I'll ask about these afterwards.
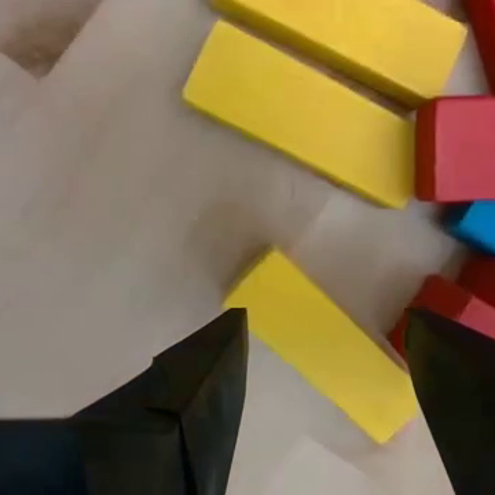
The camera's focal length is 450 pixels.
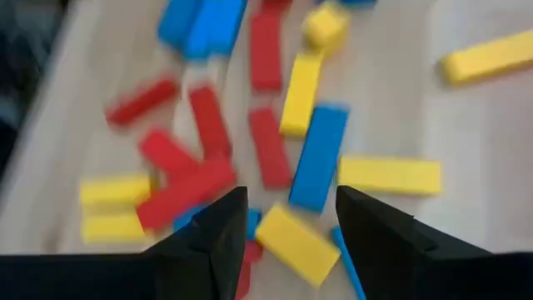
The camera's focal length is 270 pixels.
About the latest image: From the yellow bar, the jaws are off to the right as seen in the photo.
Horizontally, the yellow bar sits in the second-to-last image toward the right.
